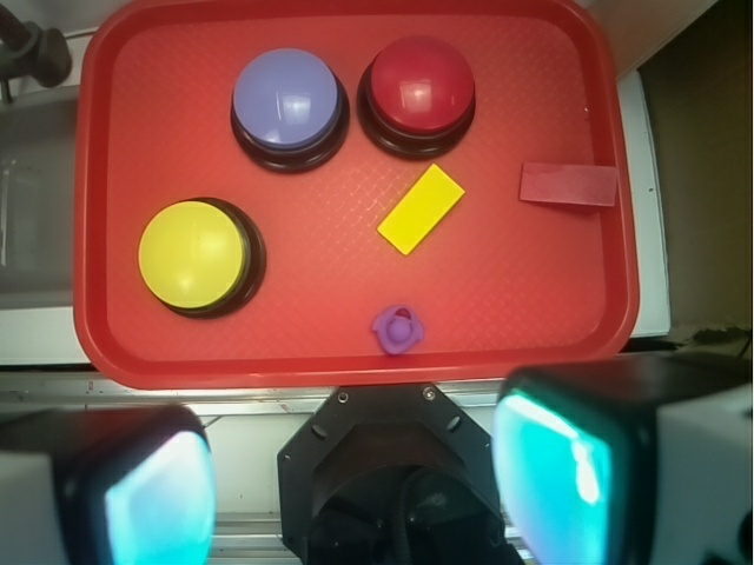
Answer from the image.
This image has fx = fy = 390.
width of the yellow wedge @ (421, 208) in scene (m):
0.03
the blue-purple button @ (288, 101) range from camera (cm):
26
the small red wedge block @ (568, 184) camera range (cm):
28
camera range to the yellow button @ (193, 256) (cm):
25
